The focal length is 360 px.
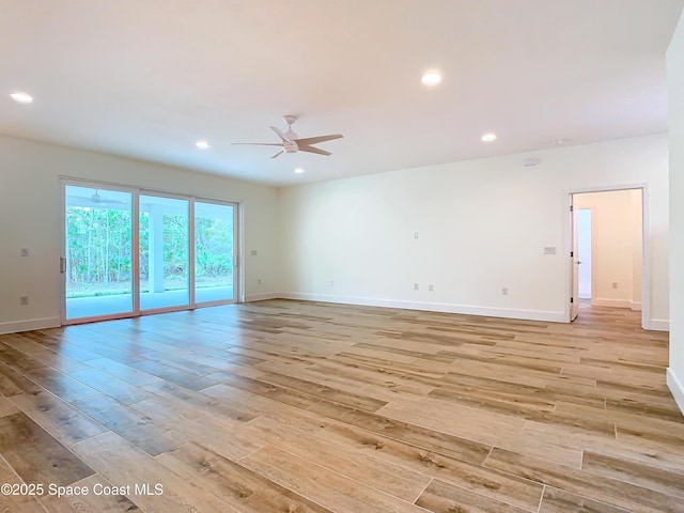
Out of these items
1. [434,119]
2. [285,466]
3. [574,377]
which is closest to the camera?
[285,466]

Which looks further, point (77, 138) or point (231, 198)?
point (231, 198)

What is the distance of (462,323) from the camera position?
220 inches

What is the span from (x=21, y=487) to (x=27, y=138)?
209 inches

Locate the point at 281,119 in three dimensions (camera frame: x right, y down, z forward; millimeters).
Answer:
(-724, -1647, 4359)

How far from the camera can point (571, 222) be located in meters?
5.66

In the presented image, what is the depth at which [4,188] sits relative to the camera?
5.04 m

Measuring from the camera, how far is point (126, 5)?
7.73 feet

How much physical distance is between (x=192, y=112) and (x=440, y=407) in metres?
3.94

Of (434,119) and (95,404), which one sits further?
(434,119)

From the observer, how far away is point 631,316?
6129mm

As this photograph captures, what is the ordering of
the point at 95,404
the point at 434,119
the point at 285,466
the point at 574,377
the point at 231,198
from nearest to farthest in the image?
the point at 285,466 → the point at 95,404 → the point at 574,377 → the point at 434,119 → the point at 231,198

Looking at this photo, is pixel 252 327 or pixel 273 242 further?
pixel 273 242

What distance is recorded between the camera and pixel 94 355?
12.8ft

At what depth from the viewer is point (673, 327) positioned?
2.71 m

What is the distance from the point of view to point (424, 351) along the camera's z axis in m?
4.00

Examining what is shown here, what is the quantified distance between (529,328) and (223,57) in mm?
5008

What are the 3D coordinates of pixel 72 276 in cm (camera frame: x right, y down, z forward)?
(-428, 31, 576)

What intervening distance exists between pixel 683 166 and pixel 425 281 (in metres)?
4.61

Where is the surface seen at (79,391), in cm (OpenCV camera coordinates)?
(-205, 106, 285)

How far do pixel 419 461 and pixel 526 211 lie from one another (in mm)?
5149

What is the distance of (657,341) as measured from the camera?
14.4 ft

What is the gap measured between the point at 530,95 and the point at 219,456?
4161 mm
